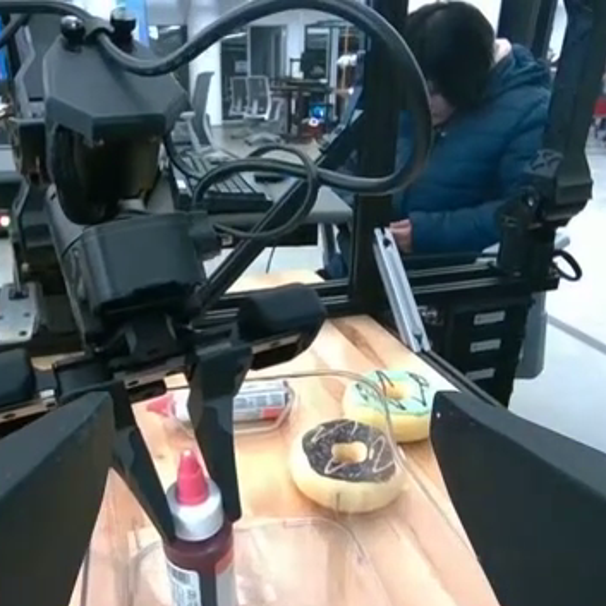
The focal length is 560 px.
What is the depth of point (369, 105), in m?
0.59
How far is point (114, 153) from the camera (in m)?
0.26
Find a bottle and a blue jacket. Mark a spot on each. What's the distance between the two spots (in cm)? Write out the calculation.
Bottle: pixel (199, 550), depth ≈ 25.2 cm
Blue jacket: pixel (490, 138), depth ≈ 116.7 cm
Offset across the image ≈ 74.4 cm
Depth offset = 116.7 - 25.2 = 91.5 cm
Total distance = √(offset across the image² + depth offset²) = √(74.4² + 91.5²) = 117.9 cm
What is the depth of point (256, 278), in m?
0.78
